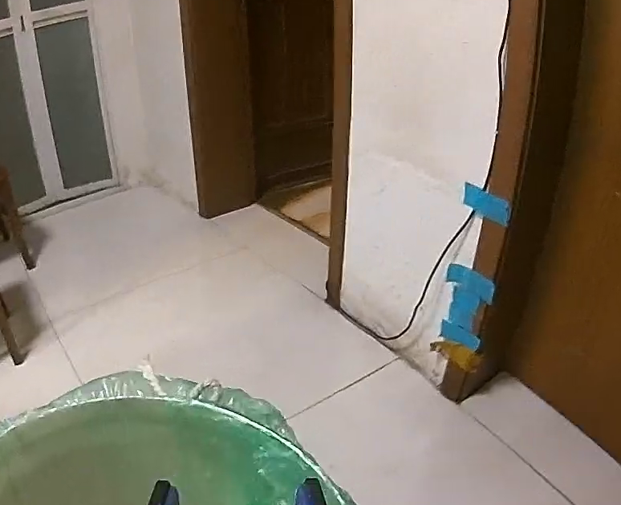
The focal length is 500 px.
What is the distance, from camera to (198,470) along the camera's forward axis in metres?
0.246

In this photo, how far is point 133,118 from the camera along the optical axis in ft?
7.609

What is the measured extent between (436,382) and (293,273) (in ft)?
2.220

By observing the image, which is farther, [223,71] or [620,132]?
[223,71]

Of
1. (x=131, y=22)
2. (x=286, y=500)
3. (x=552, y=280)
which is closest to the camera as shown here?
(x=286, y=500)

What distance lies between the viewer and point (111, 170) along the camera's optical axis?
241.9 cm

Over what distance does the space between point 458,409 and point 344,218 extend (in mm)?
601

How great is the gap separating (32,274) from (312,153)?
4.753 feet

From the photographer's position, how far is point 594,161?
0.957m

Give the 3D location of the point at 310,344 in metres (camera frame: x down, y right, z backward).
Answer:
(0.265, 0.002, -1.407)

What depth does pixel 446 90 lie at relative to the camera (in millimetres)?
993

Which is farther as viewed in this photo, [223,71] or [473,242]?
[223,71]

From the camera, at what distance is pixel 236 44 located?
1872mm

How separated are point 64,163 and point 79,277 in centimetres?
85.6

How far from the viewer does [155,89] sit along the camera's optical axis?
2.106m

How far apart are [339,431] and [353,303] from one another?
1.478 feet

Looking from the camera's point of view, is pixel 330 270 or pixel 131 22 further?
pixel 131 22

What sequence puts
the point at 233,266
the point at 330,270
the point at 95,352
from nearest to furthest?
the point at 95,352, the point at 330,270, the point at 233,266

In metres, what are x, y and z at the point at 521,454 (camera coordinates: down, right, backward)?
(0.467, 0.543, -1.078)

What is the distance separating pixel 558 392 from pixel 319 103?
1.734 metres

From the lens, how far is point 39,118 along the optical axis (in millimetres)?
2067

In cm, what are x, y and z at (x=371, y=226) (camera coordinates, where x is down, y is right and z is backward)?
(-7.1, 16.3, -131.4)

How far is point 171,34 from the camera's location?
183.6cm
